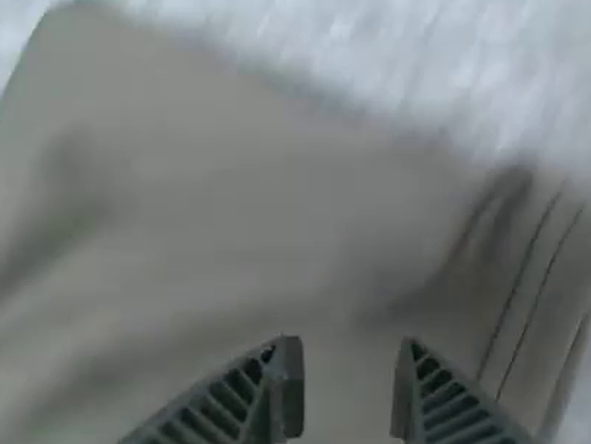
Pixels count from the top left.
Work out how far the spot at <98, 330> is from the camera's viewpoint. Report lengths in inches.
6.9 in
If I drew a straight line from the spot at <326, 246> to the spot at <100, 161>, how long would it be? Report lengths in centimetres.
6.7 cm
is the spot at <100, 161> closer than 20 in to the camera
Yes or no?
Yes
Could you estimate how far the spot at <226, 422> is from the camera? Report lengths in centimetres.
10.7 cm
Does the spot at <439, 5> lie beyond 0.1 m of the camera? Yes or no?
Yes
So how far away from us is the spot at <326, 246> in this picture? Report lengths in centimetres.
19.2 cm
